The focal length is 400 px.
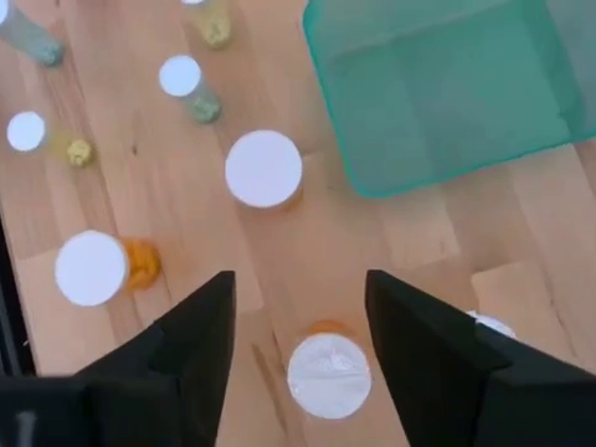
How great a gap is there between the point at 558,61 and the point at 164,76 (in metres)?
0.268

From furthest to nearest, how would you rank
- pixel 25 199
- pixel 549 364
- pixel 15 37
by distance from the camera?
pixel 25 199 → pixel 15 37 → pixel 549 364

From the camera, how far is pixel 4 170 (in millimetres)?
304

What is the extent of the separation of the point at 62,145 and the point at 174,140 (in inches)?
3.37

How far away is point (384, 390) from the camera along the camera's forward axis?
0.905ft

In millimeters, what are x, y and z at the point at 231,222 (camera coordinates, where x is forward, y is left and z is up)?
(291, 49, 0)

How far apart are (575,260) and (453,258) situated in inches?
3.06

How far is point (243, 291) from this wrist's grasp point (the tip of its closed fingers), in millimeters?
184

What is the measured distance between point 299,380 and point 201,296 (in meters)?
0.146

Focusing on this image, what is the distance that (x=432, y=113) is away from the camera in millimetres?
291

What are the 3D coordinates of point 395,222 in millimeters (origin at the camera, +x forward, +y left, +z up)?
(285, -67, 0)

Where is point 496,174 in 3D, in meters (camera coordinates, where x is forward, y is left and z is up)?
(0.285, -0.135, 0.034)

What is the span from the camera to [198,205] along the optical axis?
0.293m

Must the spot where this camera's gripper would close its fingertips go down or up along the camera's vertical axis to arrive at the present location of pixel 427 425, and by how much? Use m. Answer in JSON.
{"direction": "down", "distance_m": 0.020}

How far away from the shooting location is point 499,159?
282 millimetres

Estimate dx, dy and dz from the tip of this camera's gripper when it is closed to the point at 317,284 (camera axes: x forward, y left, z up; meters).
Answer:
(0.174, -0.011, -0.025)

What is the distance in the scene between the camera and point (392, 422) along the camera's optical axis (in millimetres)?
274

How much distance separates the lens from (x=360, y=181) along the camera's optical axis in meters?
0.288

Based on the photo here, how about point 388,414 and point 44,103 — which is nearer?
point 388,414

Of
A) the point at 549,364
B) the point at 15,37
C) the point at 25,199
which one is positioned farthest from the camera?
the point at 25,199

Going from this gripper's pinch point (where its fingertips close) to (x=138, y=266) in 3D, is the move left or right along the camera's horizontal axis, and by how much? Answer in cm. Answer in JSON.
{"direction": "left", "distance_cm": 10.6}

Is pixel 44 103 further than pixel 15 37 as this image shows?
Yes

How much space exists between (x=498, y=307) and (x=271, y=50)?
9.61 inches

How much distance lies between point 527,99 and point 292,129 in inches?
6.45

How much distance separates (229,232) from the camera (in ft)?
0.952

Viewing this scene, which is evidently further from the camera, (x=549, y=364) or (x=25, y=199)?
(x=25, y=199)

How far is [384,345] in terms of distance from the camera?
95 mm
